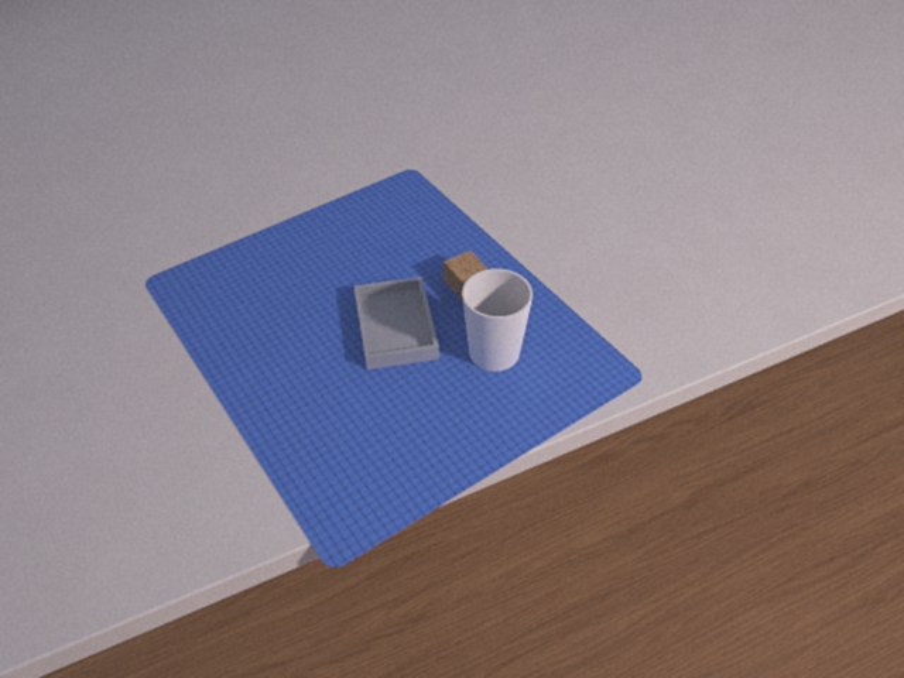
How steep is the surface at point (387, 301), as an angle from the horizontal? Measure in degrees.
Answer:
About 1 degree
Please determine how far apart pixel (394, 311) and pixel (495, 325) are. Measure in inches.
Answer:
About 5.8 inches
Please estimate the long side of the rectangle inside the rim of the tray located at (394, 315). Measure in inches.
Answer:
About 3.7 inches
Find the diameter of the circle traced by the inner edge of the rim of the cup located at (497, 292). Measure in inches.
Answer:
About 2.4 inches
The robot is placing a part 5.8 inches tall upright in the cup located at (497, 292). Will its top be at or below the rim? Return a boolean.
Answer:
False
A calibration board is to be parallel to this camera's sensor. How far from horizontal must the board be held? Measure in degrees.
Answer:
About 42 degrees
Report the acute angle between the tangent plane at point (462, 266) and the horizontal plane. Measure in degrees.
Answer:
About 1 degree
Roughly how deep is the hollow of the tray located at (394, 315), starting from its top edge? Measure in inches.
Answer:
About 0.5 inches
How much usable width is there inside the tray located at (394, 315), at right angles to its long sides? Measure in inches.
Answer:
About 2.5 inches
